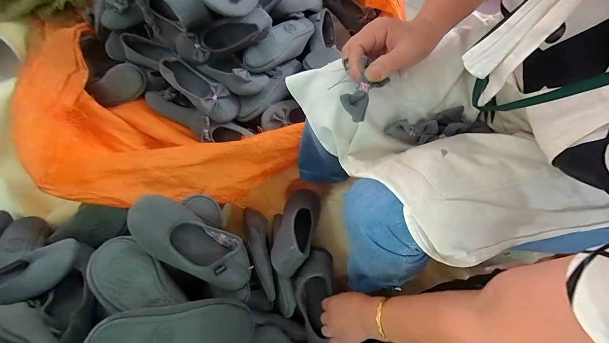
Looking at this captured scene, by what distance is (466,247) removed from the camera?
31.6 cm

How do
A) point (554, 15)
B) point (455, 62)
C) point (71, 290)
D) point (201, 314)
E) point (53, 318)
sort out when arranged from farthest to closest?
point (71, 290) → point (53, 318) → point (201, 314) → point (455, 62) → point (554, 15)

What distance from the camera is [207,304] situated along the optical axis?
448 millimetres

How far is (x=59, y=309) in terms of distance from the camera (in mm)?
501

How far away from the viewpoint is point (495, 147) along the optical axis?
0.335m

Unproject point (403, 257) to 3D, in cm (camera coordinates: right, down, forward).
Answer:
(12.7, 11.0, 34.7)

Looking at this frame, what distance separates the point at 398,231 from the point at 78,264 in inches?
25.03

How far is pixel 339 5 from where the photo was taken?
1008 millimetres

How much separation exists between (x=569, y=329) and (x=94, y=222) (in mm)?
778

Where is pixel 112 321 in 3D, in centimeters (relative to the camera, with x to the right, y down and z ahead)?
(-26.5, 20.7, 37.3)

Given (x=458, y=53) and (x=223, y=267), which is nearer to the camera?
(x=458, y=53)

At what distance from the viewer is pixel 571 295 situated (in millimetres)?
207

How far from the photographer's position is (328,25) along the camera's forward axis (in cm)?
83.4

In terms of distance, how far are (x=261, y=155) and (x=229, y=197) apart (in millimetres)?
120

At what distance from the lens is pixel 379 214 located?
0.319 metres

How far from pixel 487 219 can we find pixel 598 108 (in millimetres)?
154

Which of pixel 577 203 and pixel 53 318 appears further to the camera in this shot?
pixel 53 318

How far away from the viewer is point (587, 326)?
0.193 m

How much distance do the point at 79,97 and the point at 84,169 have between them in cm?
28.5

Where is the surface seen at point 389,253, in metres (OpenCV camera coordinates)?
(0.110, 0.105, 0.347)

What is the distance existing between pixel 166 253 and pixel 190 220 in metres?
0.067

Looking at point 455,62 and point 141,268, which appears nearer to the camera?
point 455,62

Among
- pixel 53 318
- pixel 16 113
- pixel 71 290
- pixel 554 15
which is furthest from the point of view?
pixel 16 113
